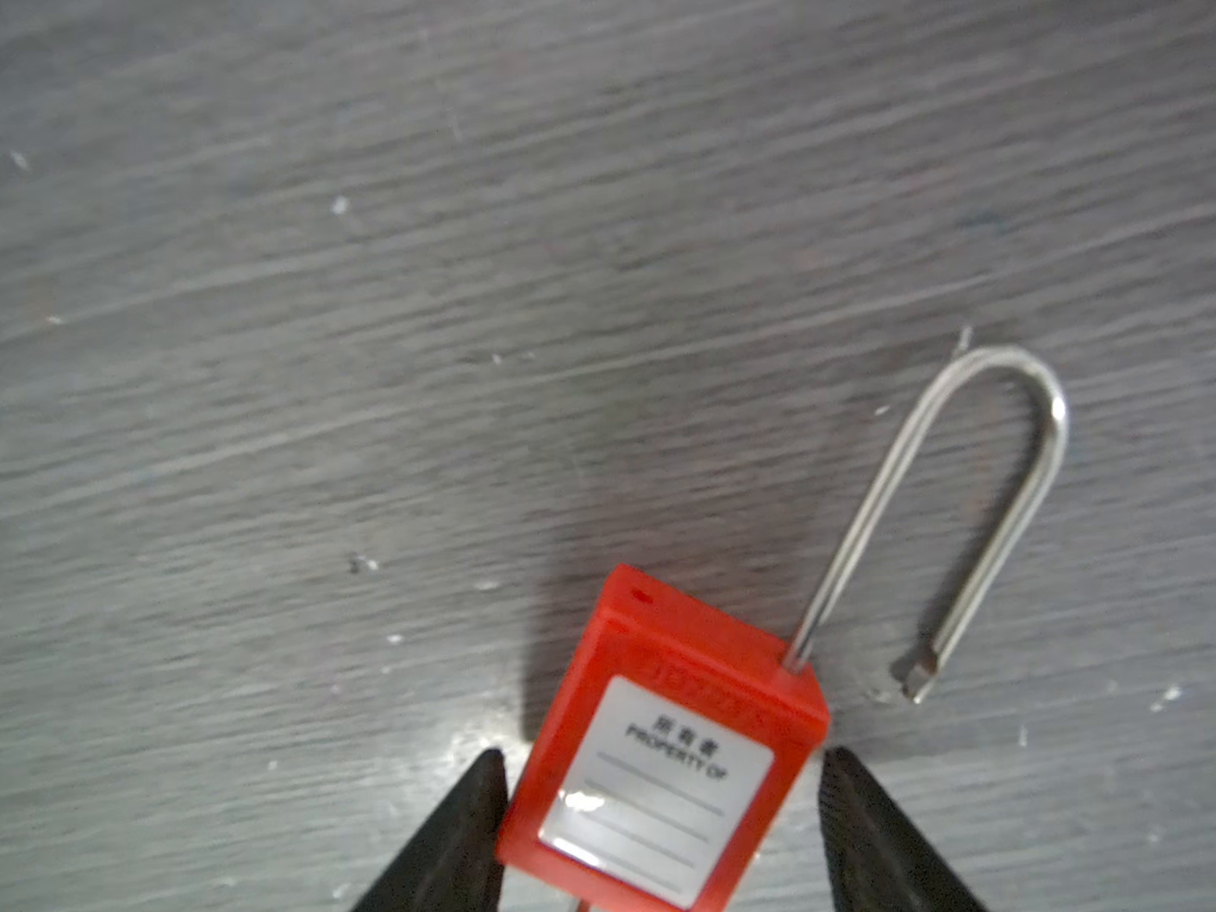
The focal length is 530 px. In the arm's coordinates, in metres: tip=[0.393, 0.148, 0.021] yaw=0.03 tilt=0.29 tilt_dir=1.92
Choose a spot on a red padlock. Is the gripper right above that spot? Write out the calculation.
Red padlock: pixel (658, 780)
Where the gripper would land: (664, 774)
Gap right in the picture ≈ 0.000 m
Gap up in the picture ≈ 0.008 m
Picture right, in the arm's axes = (cos(yaw), sin(yaw)) = (cos(0.03), sin(0.03)) = (1.000, 0.030)
Picture up, in the arm's axes = (-sin(yaw), cos(yaw)) = (-0.030, 1.000)
Move = gap right × picture right + gap up × picture up = 0.000 × (1.000, 0.030) + 0.008 × (-0.030, 1.000) = (0.000, 0.008) m
Goal = tip + move = (0.393, 0.148) + (0.000, 0.008) = (0.393, 0.156) m
Length of the move = √(0.000² + 0.008²) = 0.008 m
Lined up (within 0.02 m)? 0.008 < 0.02, so yes
